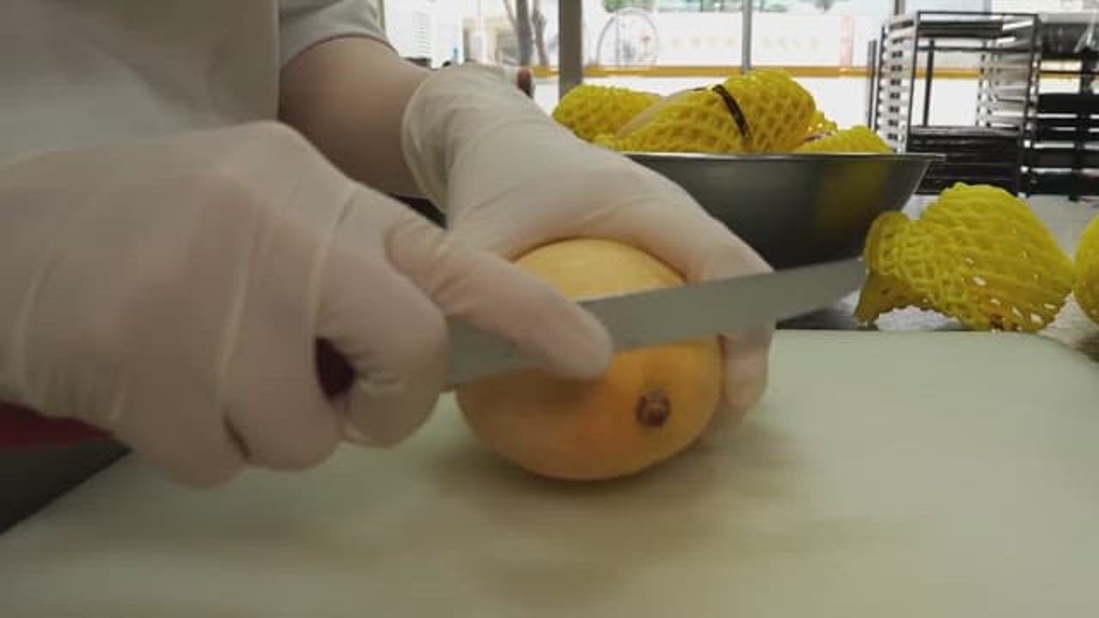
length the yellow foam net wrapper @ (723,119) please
That's around 13.8 centimeters.
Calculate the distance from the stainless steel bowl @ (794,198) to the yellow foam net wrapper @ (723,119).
It's about 7.1 centimeters.
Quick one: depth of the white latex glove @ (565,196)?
Around 53.7 centimeters.
